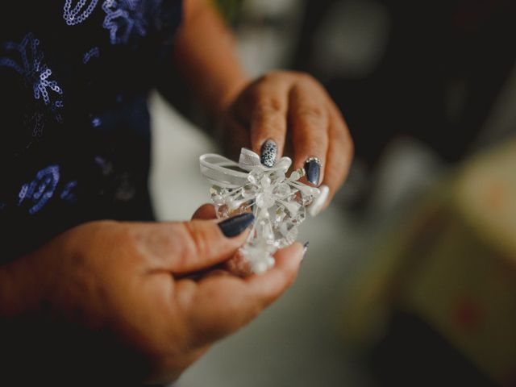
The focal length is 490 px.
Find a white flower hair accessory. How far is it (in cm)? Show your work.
Pixel: (260, 201)
Endpoints: (215, 154), (289, 244)
Size in pixels = √((289 - 215)² + (244 - 154)²) = 117 px
Physical size ≈ 6.0 cm
Depth = focal length · physical size / size in pixels = 490 · 6.0 / 117 = 25.1 cm
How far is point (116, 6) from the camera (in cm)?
24.2
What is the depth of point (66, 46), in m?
0.228
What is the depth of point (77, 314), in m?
0.208
